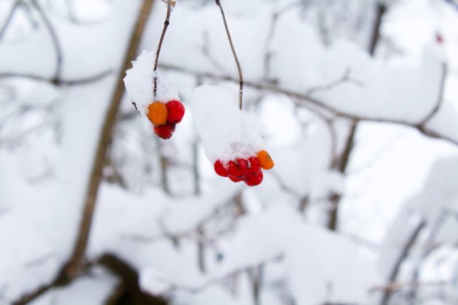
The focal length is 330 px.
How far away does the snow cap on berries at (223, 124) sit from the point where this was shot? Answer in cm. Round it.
14 cm
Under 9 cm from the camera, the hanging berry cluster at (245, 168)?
no
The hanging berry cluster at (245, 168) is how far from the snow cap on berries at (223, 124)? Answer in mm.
22 mm
